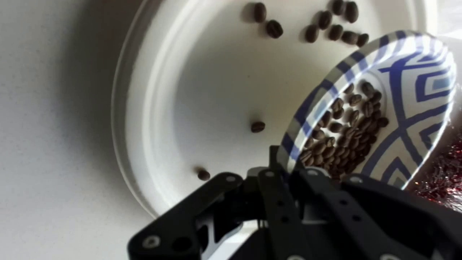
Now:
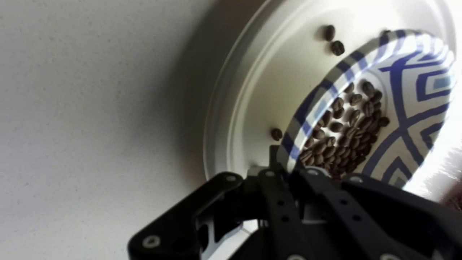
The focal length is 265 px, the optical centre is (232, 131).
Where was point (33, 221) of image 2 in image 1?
out of view
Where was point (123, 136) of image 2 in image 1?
out of view
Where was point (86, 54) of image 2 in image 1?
out of view
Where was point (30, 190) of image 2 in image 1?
out of view
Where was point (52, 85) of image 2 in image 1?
out of view
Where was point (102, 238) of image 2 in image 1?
out of view
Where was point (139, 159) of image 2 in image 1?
out of view
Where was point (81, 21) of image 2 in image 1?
out of view
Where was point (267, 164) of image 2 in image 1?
on the gripper
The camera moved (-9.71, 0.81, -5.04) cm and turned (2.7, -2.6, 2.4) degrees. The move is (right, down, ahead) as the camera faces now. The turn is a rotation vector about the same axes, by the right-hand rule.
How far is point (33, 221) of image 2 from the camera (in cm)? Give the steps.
Match in image 1: out of view, so can't triangulate
Estimated depth ≈ 14.8 cm
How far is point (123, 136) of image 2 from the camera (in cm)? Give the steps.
Match in image 1: out of view, so can't triangulate
Estimated depth ≈ 14.8 cm
